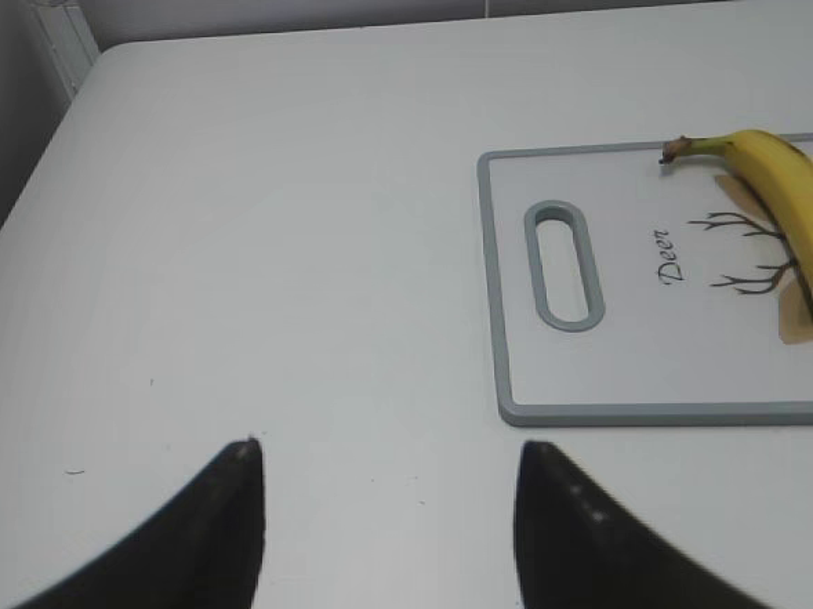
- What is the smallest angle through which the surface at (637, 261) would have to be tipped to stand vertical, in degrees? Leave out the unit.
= 90
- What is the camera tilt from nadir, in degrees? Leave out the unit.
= 40
